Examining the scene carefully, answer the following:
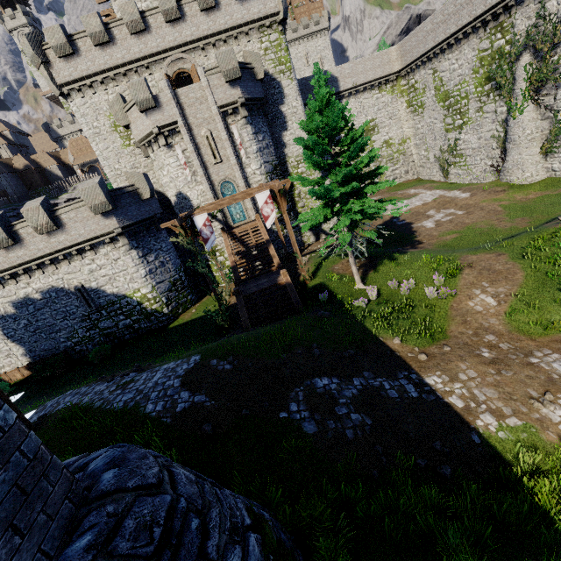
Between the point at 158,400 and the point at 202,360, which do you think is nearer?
the point at 158,400

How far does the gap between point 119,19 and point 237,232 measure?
19.4 m

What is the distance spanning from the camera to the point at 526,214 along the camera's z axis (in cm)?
1986

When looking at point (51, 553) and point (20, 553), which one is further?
point (51, 553)

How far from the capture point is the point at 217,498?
445 cm

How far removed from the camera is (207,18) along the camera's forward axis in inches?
918

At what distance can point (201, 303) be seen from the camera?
25391mm

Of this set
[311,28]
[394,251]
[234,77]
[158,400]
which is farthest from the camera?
[311,28]

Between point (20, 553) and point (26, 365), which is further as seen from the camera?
point (26, 365)

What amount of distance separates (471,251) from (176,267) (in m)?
21.7

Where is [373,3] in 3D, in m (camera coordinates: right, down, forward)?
(26.04, -77.15, 78.25)

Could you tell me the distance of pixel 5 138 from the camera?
56375 mm

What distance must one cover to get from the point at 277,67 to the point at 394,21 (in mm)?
57574

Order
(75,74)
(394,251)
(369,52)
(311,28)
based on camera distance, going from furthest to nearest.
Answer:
(369,52) > (311,28) > (75,74) > (394,251)

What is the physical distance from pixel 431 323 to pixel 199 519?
11.6 metres

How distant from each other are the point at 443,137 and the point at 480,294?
27.5 m

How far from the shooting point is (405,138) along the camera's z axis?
3744 cm

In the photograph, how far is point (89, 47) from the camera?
22.7m

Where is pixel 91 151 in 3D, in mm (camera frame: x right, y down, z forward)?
(-38891, -26619, 57750)

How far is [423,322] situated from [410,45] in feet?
114

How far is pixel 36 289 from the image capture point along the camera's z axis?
21125mm

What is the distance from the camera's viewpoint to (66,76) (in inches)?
906

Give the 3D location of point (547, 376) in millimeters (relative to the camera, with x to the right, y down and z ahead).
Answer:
(8230, 2959, 8648)
